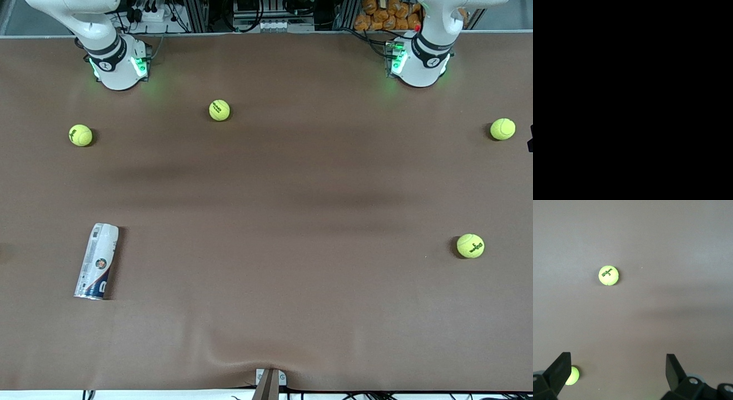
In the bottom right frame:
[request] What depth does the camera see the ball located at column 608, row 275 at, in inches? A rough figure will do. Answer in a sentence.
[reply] From where the picture was taken, the ball located at column 608, row 275 is about 21 inches away.
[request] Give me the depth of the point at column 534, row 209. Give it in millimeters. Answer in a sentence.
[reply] Looking through the camera, the point at column 534, row 209 is about 556 millimeters away.
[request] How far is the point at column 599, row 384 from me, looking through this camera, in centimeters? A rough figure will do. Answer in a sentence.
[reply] The distance between the lens and the point at column 599, row 384 is 67 centimeters.
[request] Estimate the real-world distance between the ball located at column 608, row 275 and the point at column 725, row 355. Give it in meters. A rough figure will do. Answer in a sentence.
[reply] From the ball located at column 608, row 275 to the point at column 725, row 355 it is 0.57 meters.
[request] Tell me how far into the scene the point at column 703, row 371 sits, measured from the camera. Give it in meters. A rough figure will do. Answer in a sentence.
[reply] From the viewpoint of this photo, the point at column 703, row 371 is 0.67 meters away.
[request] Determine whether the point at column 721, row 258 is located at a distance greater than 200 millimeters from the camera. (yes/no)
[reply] Yes.
